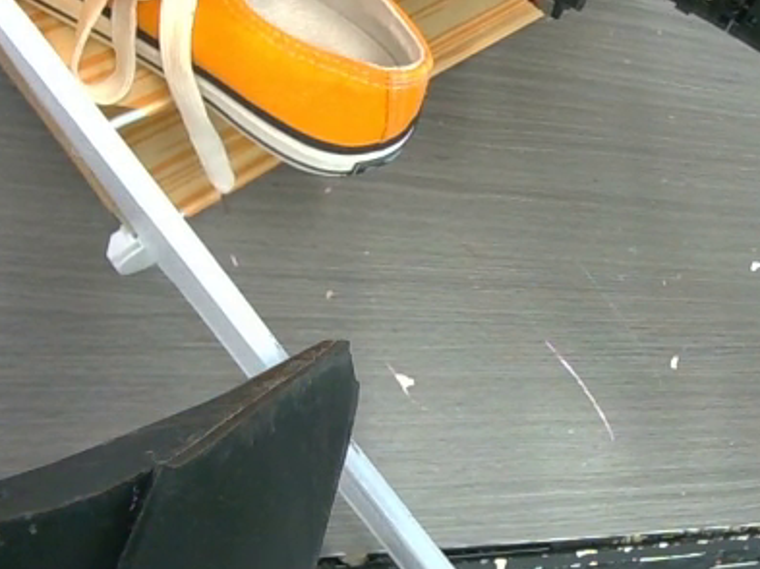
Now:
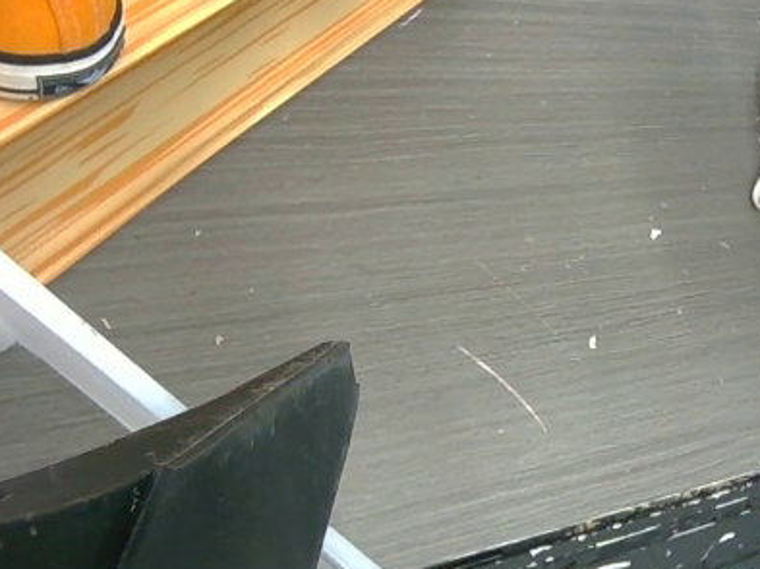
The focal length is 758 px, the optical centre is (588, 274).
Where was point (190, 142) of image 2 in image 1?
hidden
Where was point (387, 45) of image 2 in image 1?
[532, 37]
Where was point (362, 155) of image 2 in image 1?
[490, 141]
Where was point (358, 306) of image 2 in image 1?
[460, 286]
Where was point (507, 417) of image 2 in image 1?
[579, 418]
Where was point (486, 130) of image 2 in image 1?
[610, 136]
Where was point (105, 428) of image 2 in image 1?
[217, 357]
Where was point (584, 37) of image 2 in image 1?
[723, 58]
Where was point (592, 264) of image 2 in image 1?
[688, 285]
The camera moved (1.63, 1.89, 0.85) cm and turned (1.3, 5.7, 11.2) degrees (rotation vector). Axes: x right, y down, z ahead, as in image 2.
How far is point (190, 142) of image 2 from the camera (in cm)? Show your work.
Match in image 1: hidden, so can't triangulate
Depth by eye ≈ 44.1 cm
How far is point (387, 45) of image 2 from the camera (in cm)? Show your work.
Match in image 1: (532, 37)
Lens distortion: small
With the camera's turn undone = (532, 37) rotated by (-1.3, -5.7, -11.2) degrees = (412, 75)
Disparity in y = 75 - 45 = 30 px
Pixels from centre = 75 - 274 = -199 px
Depth = (focal length · move down - pixels from centre · move ahead) / disparity = (758 · 1.89 - (-199) · 0.85) / 30 = (1432.62 - (-169.15)) / 30 = 1601.77 / 30 = 53.4 cm
